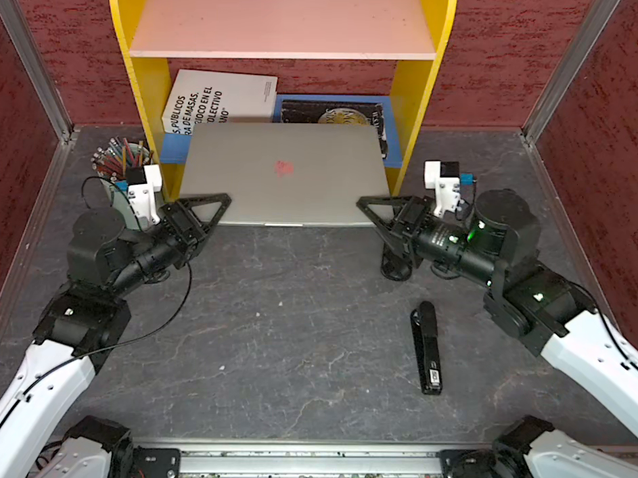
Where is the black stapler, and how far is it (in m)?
(431, 377), 0.821 m
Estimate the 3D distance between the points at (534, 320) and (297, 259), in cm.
53.9
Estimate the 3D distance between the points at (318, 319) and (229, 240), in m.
0.24
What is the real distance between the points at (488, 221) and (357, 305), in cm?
46.2
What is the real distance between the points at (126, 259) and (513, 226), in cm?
42.6
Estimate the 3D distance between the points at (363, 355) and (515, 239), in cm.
45.6
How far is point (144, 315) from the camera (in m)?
0.92
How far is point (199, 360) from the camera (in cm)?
87.0
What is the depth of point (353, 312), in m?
0.92
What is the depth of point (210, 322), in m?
0.91
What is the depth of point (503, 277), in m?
0.55
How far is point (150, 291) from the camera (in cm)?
95.6
